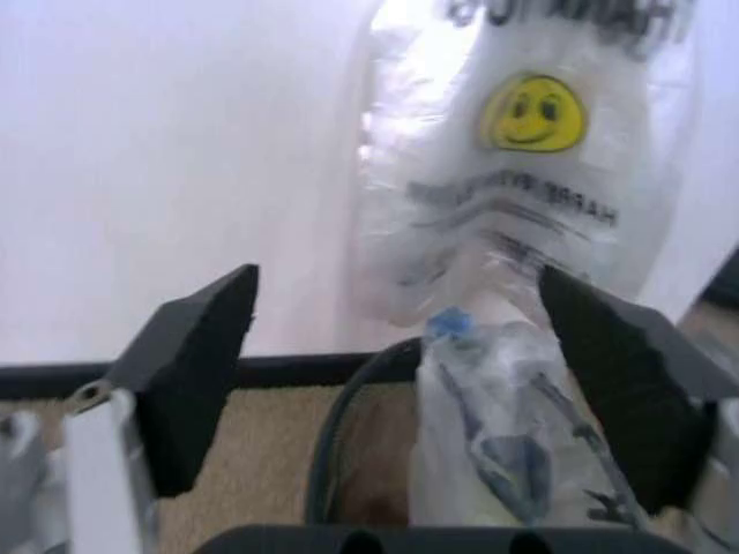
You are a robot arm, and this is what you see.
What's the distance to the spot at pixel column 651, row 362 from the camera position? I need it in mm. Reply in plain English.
Seen from the camera, the spot at pixel column 651, row 362 lies at a depth of 81 mm.
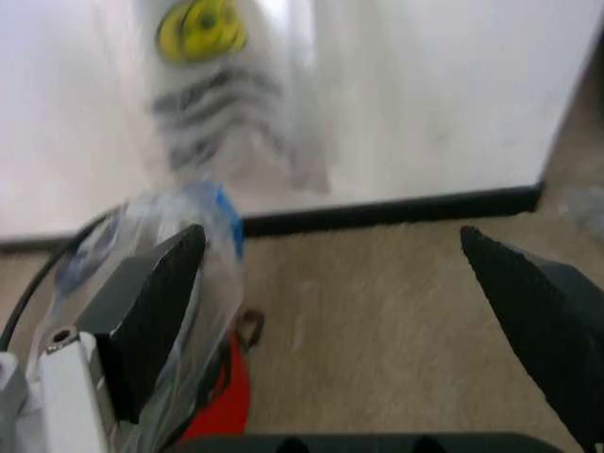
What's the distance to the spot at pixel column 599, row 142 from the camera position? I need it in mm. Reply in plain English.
Seen from the camera, the spot at pixel column 599, row 142 lies at a depth of 574 mm.
